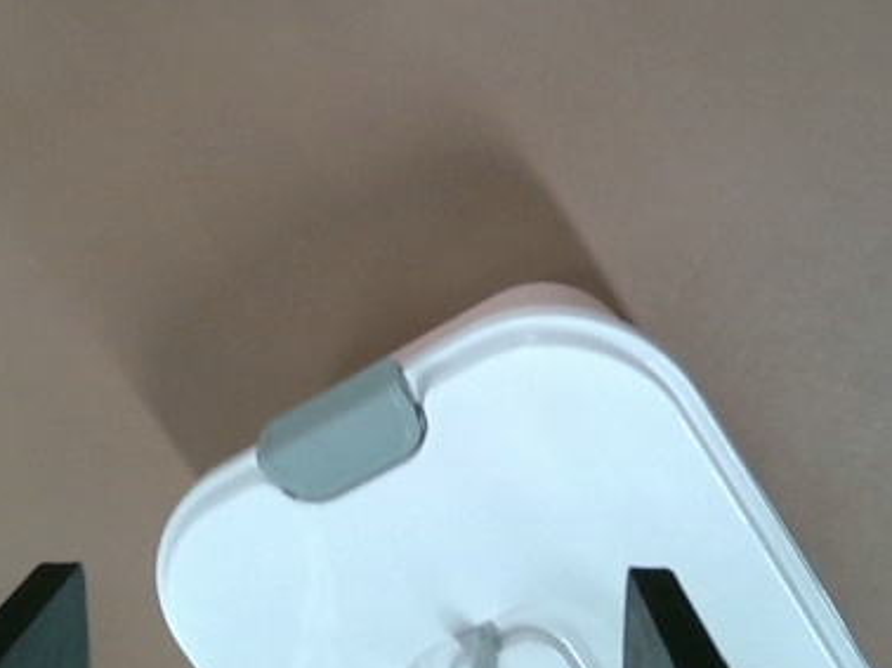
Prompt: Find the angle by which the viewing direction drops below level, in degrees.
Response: 71°

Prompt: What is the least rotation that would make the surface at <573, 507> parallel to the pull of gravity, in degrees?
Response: 86°

